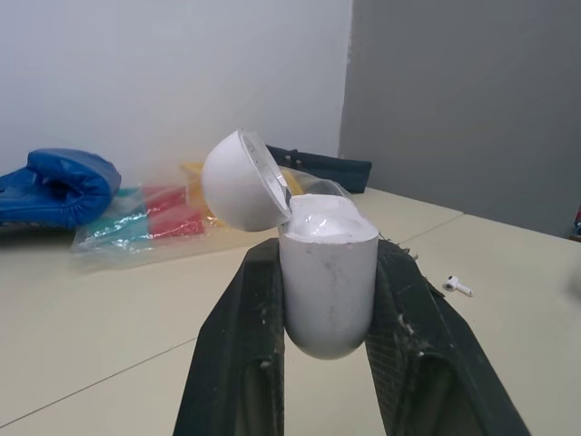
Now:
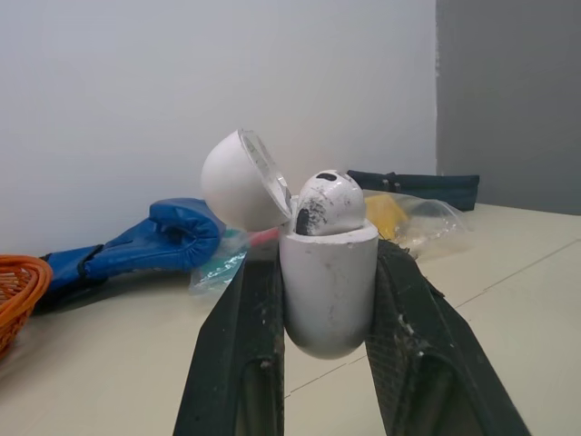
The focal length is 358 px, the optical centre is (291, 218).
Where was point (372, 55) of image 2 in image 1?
[289, 30]
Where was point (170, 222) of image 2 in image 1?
[53, 174]
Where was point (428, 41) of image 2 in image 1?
[343, 27]
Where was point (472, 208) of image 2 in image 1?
[362, 191]
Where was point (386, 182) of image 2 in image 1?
[288, 158]
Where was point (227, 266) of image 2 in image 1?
[117, 226]
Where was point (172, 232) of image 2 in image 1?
[56, 185]
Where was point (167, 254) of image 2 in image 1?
[47, 209]
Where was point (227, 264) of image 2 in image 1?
[117, 225]
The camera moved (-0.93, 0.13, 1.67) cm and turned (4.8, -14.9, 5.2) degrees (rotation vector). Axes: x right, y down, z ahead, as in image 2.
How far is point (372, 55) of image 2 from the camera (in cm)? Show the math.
In image 1: (289, 30)
Lens distortion: small
With the camera's turn undone = (289, 30) rotated by (-4.8, 14.9, -5.2) degrees = (366, 59)
Parallax in x = 366 - 372 = -6 px, too small to triangulate
Depth by eye ~ 75.4 cm
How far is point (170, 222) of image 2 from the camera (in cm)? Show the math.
In image 1: (53, 174)
Lens distortion: small
With the camera's turn undone = (53, 174) rotated by (-4.8, 14.9, -5.2) degrees = (169, 223)
Parallax in x = 169 - 170 = -1 px, too small to triangulate
Depth by eye ~ 44.3 cm
